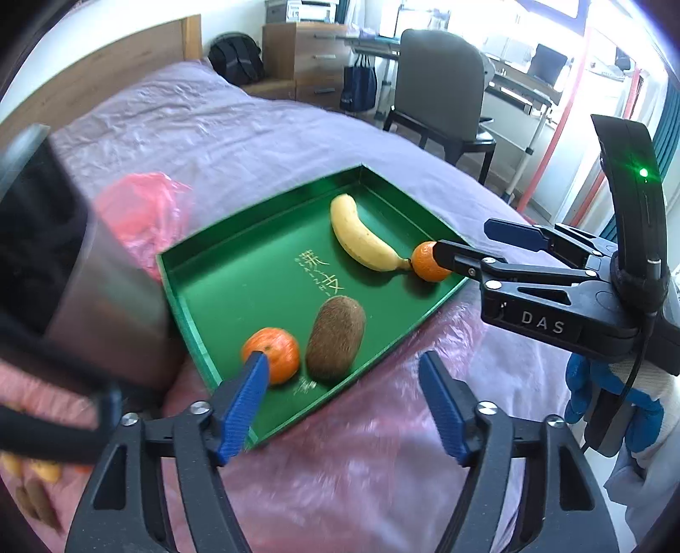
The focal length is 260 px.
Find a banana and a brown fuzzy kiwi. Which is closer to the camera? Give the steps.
Banana: at (360, 243), depth ≈ 26.2 cm
Brown fuzzy kiwi: at (338, 327), depth ≈ 20.7 cm
Comparison: 20.7 < 26.2
Closer to the camera: brown fuzzy kiwi
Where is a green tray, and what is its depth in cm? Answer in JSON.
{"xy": [265, 266], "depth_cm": 27.2}
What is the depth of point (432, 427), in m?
0.18
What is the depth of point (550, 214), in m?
1.71
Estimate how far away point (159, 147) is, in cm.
44.0
